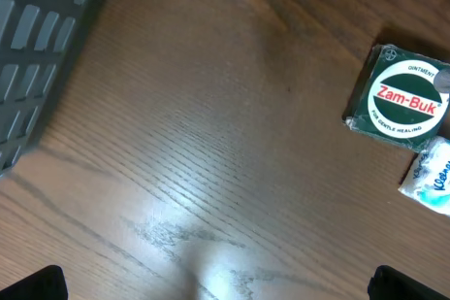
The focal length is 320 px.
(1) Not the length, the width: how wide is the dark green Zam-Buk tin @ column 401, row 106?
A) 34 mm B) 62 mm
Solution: B
